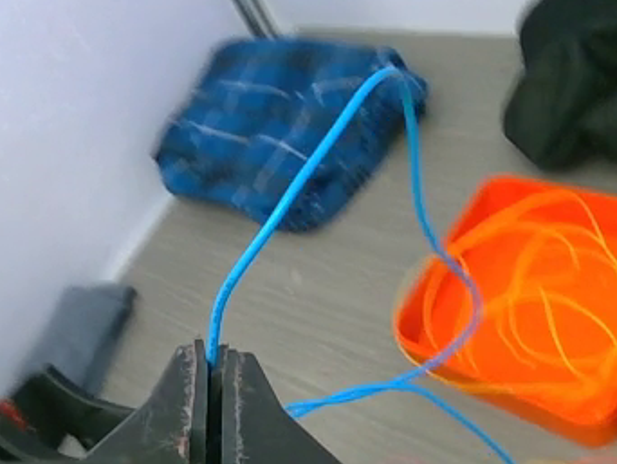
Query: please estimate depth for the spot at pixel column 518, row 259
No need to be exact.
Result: about 662 mm
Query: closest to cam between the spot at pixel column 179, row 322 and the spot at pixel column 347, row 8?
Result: the spot at pixel column 179, row 322
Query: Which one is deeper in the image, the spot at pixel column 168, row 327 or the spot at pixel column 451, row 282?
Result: the spot at pixel column 168, row 327
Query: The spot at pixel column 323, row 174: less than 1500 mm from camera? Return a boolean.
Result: true
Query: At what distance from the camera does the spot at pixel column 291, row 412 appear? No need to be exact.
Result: about 658 mm
